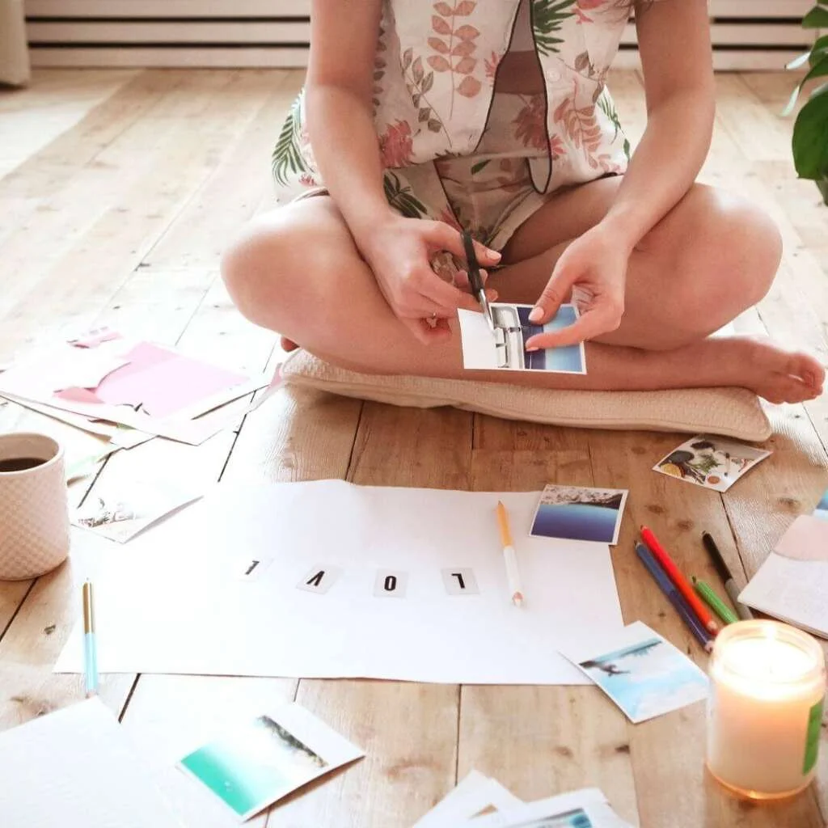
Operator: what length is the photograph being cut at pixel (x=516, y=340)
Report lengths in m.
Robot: about 0.10 meters
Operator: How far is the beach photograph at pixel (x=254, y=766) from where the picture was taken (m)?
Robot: about 1.20 meters
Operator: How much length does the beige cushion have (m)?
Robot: about 0.44 meters
